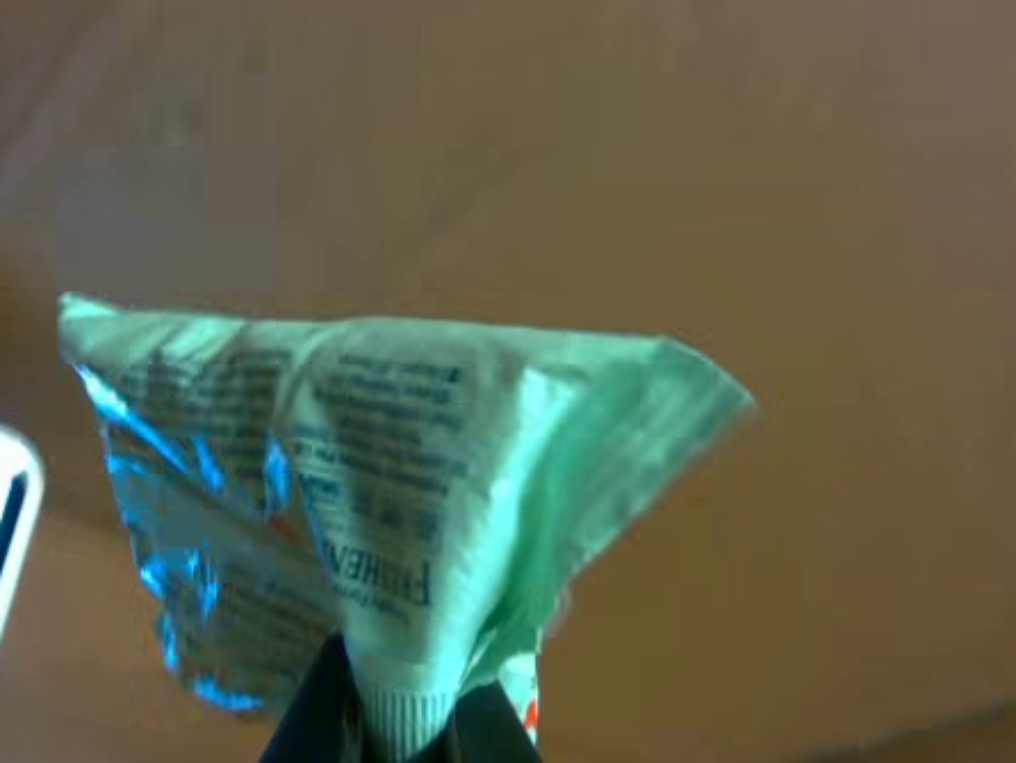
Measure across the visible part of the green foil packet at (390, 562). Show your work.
True size ≈ 4.5 cm
Edges: (379, 730), (408, 319)
Size in the image = √((408 − 379)² + (730 − 319)²) = 412 px
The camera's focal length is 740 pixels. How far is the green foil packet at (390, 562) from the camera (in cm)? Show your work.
Depth = focal length × true size ÷ size in the image = 740 × 4.5 ÷ 412 = 8.1 cm
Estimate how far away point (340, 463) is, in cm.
8.2
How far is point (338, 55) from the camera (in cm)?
26.5
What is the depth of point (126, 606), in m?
0.383
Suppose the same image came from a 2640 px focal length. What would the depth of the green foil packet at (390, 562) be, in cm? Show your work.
Depth = focal length × true size ÷ size in the image = 2640 × 4.5 ÷ 412 = 28.8 cm
